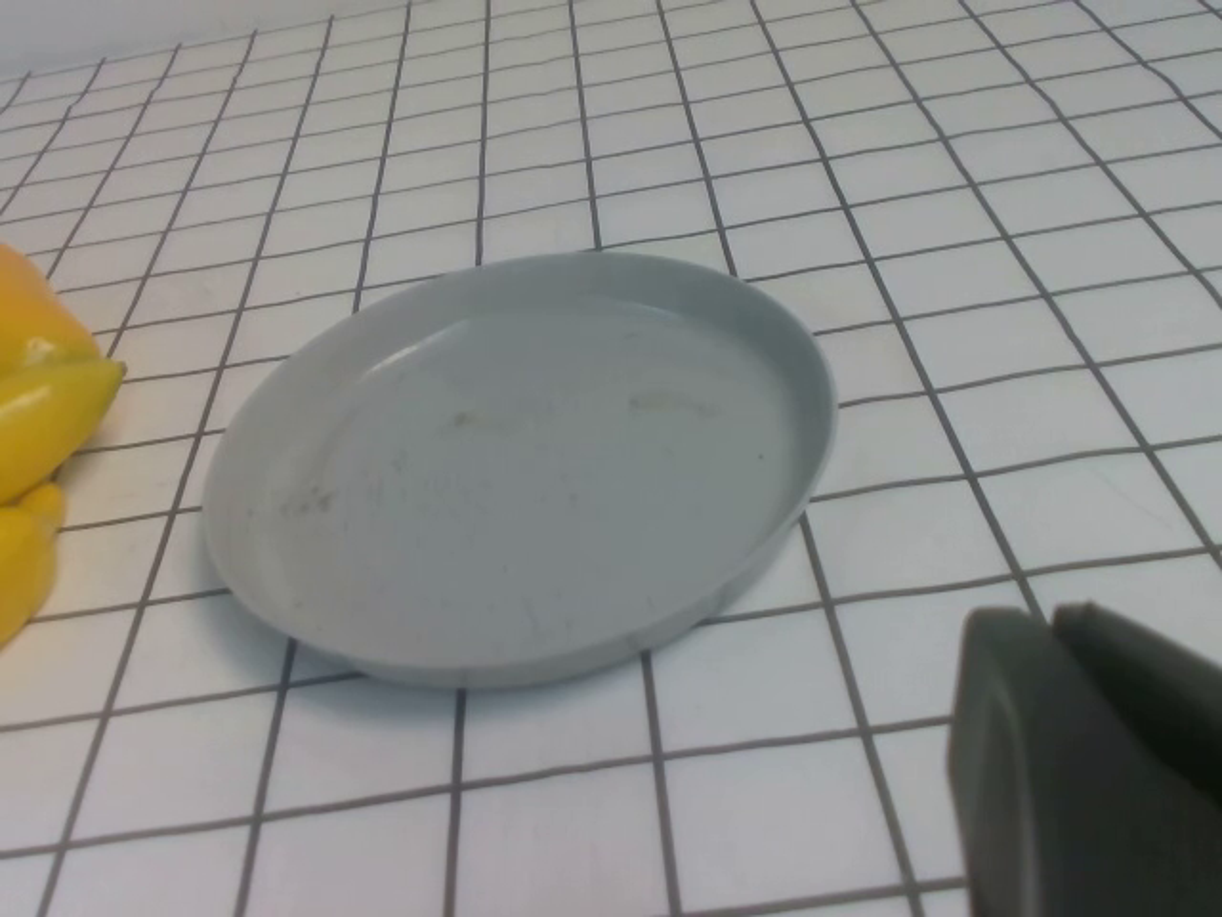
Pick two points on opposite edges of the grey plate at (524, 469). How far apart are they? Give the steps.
Real size ≈ 18.6 cm
Edges: (206, 538), (833, 407)
Apparent size = √((833 − 206)² + (538 − 407)²) = 641 px
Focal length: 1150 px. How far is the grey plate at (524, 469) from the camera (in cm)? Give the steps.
Depth = focal length × real size ÷ apparent size = 1150 × 18.6 ÷ 641 = 33.4 cm
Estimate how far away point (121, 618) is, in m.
0.341
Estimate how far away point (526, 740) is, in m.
0.284
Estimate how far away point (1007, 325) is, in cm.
38.0
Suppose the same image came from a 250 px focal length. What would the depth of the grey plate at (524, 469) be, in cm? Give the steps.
Depth = focal length × real size ÷ apparent size = 250 × 18.6 ÷ 641 = 7.3 cm
